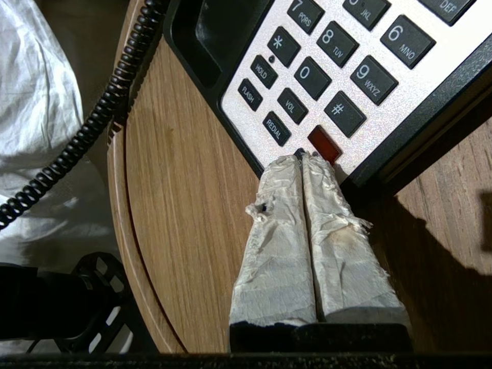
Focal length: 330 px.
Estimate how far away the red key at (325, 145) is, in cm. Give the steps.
Real span ~ 1.6 cm
Opposite edges: (312, 130), (337, 159)
Span in pixels = sqrt((337 - 312)**2 + (159 - 130)**2) = 38 px
Distance = focal length * real span / span in pixels = 330 * 1.6 / 38 = 13.9 cm
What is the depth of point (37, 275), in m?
0.42
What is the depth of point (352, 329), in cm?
6.6
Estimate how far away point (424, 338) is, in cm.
14.9
